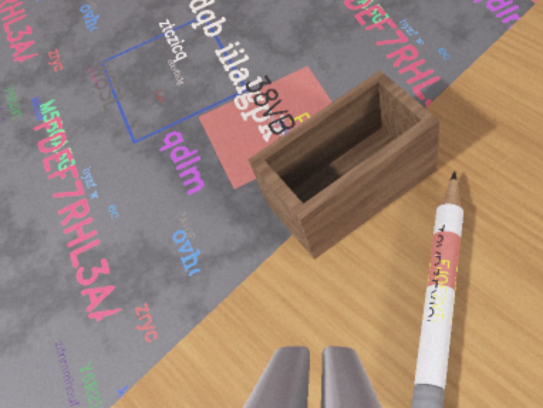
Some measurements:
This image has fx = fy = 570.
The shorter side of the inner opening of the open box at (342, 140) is 33 mm.
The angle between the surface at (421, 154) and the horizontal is 90 deg.
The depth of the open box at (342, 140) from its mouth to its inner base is 36 mm.
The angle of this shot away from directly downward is 34 deg.
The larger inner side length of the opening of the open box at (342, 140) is 71 mm.
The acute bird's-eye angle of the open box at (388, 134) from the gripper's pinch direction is 37 deg.
